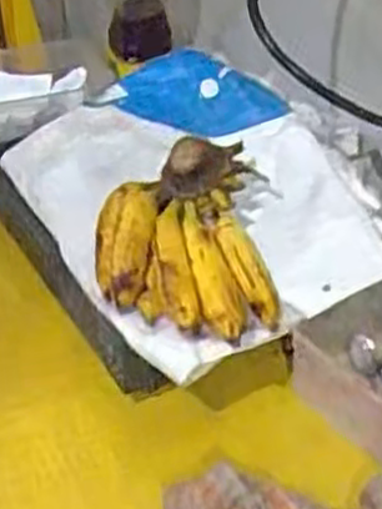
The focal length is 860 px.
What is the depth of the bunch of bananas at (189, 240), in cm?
78.2
